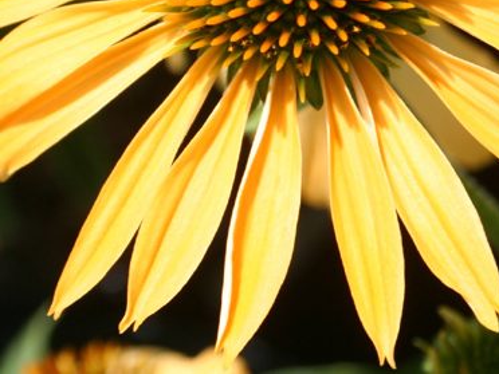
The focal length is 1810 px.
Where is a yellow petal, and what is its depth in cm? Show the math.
Location: (362, 217)
Opposite edges: (330, 65), (392, 365)
Size in the image = √((392 − 330)² + (365 − 65)²) = 306 px
Physical size ≈ 3.2 cm
Depth = focal length × physical size / size in the image = 1810 × 3.2 / 306 = 18.9 cm
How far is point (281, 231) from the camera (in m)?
0.190
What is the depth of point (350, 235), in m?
0.189
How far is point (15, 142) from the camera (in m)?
0.198
